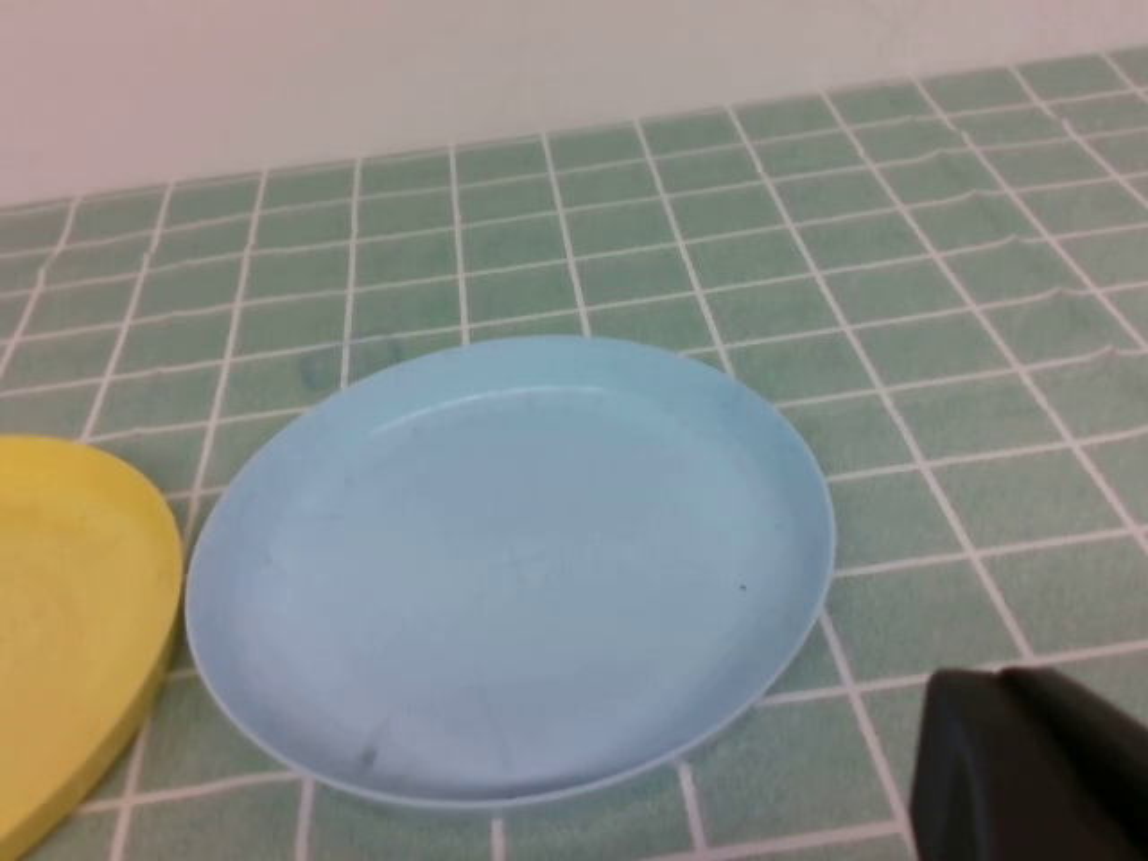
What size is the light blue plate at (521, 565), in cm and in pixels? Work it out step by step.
True size: about 19.0 cm
Opposite edges: (190, 640), (829, 506)
Size in pixels = sqrt((829 - 190)^2 + (640 - 506)^2) = 653 px
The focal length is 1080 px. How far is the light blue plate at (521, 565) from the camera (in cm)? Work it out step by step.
Distance from the camera = focal length * true size / size in pixels = 1080 * 19.0 / 653 = 31.4 cm
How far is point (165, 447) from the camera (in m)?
0.390
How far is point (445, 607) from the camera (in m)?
0.324
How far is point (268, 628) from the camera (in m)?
0.322
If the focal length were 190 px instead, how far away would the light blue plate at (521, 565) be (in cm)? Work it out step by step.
Distance from the camera = focal length * true size / size in pixels = 190 * 19.0 / 653 = 5.5 cm
